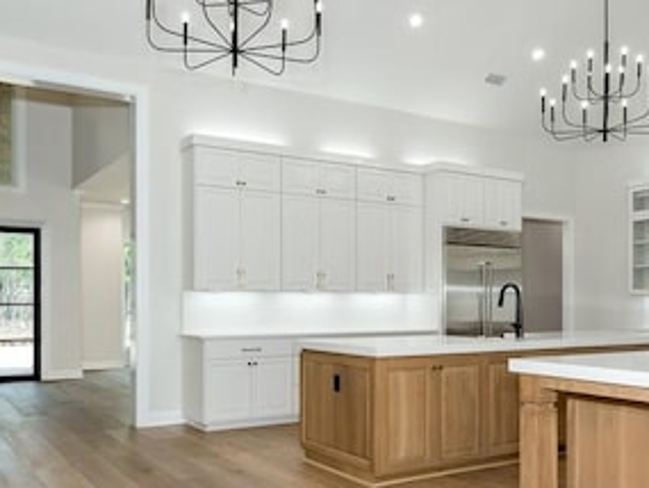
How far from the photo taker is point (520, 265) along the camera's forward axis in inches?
334

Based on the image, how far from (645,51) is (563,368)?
6375 millimetres

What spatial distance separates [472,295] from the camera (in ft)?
25.9

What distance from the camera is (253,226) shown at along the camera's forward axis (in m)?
6.63

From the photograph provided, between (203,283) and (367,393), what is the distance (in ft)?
8.10

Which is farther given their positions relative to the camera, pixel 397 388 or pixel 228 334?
pixel 228 334

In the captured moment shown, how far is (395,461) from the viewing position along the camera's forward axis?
4255mm

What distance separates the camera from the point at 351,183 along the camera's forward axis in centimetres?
727

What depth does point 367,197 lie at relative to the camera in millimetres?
7373

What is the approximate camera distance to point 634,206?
849cm

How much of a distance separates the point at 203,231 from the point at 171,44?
5.39ft

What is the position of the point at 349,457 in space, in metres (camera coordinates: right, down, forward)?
(0.16, 1.34, 4.40)

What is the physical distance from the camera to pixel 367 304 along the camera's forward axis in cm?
764

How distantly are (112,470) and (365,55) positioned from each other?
14.8 feet

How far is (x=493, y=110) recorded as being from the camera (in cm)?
847

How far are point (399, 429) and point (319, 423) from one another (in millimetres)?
682

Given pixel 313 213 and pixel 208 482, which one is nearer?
pixel 208 482

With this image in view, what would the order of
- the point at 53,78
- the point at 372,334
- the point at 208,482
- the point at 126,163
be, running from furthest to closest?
the point at 126,163 → the point at 372,334 → the point at 53,78 → the point at 208,482

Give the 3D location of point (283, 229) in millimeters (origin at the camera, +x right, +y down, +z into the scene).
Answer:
(-380, -121, 6800)

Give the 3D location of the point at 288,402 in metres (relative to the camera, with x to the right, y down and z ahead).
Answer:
(-0.33, 1.45, 6.42)

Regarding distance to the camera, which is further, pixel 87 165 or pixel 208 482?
pixel 87 165

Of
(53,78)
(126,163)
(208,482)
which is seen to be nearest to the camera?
(208,482)

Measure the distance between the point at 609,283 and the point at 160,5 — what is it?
6.10 m
